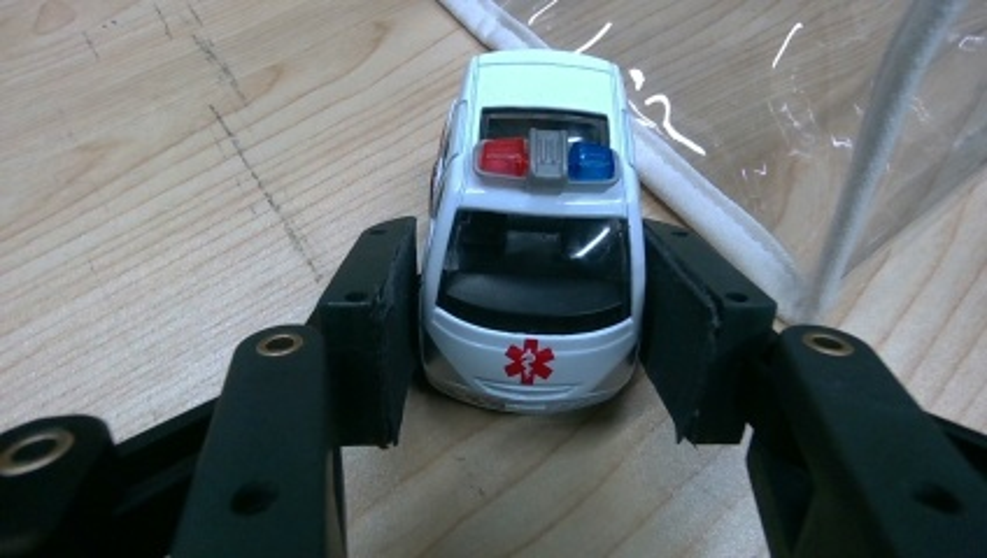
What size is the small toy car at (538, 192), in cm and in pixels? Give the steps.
Real size ≈ 6.7 cm
Opposite edges: (524, 410), (548, 52)
Size in the image = sqrt((548 - 524)^2 + (410 - 52)^2) = 359 px
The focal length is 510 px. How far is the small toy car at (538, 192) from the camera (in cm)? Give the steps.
Depth = focal length * real size / size in the image = 510 * 6.7 / 359 = 9.5 cm
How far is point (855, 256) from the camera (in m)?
0.119
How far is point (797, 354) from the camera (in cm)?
6.7
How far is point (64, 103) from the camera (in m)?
0.134
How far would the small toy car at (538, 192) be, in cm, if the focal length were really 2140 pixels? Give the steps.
Depth = focal length * real size / size in the image = 2140 * 6.7 / 359 = 39.9 cm
